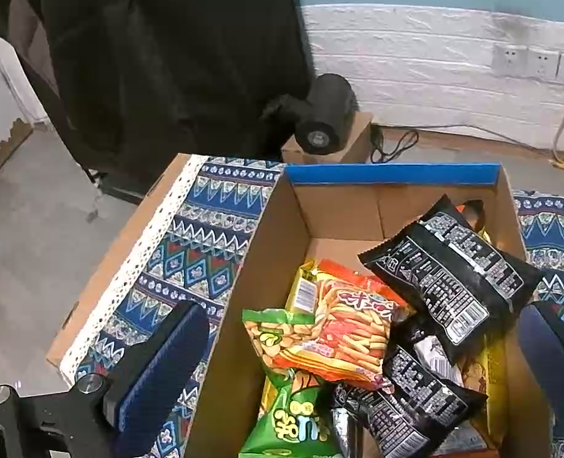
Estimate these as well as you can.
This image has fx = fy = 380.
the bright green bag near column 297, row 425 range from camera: 24 centimetres
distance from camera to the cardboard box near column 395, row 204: 39 centimetres
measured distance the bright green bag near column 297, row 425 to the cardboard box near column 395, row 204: 25 centimetres
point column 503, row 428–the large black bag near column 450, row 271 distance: 14 centimetres
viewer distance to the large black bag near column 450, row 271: 23 centimetres
